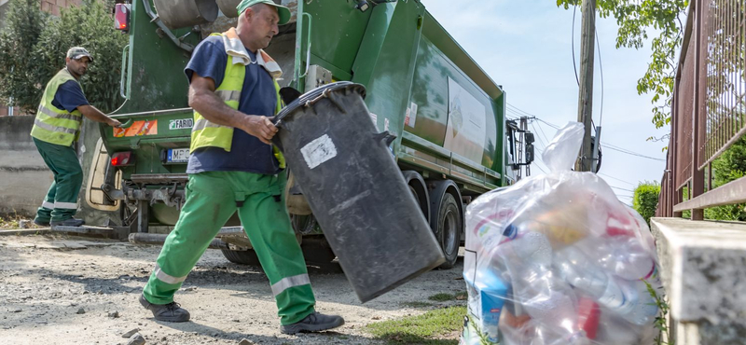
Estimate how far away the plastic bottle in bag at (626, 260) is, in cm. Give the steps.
Edges: (597, 259), (656, 259)
True span ~ 16.1 cm
Apparent span = 656 - 597 = 59 px
Focal length ~ 590 px
Depth = focal length * true span / apparent span = 590 * 16.1 / 59 = 161.0 cm
